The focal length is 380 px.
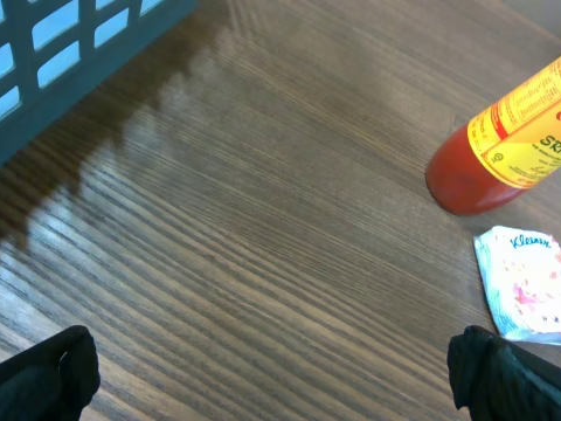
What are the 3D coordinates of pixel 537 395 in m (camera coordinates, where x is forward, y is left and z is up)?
(0.068, -0.047, -0.034)

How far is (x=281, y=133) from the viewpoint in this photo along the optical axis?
0.265 m

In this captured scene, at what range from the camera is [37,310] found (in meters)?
0.168

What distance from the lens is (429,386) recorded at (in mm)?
213

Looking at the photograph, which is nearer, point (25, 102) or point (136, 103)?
point (25, 102)

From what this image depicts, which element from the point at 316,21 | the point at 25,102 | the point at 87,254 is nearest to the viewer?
the point at 25,102

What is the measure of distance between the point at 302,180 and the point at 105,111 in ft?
0.420

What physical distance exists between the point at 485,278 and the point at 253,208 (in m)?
0.167

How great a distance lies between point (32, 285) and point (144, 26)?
159mm

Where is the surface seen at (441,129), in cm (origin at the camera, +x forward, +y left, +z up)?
(33.0, -14.0, 7.1)

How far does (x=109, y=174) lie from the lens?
8.24 inches

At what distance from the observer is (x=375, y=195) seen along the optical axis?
26.7cm

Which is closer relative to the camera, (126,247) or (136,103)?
(126,247)

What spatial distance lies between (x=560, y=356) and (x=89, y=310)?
11.61 inches

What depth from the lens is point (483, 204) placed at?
0.264 meters

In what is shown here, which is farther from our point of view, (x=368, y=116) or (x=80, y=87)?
(x=368, y=116)

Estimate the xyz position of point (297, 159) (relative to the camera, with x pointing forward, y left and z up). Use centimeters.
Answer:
(25.9, -1.1, 3.5)

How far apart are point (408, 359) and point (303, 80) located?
21.3 cm

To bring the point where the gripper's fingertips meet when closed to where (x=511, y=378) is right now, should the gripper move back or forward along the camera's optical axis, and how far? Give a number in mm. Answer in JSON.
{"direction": "back", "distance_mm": 20}

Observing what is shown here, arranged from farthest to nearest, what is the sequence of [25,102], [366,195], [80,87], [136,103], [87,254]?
[366,195] → [136,103] → [80,87] → [87,254] → [25,102]

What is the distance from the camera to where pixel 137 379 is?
16.8cm

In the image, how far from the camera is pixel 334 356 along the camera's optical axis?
0.668ft

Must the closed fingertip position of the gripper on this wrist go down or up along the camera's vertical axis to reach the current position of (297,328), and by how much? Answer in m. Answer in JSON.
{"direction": "down", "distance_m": 0.029}

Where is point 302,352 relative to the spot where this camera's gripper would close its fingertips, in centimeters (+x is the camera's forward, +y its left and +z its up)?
(10.3, -1.2, -4.0)

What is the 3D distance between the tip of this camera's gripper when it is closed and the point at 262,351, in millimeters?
104

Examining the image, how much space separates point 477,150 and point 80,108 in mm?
247

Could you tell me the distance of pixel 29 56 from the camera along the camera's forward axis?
0.146 metres
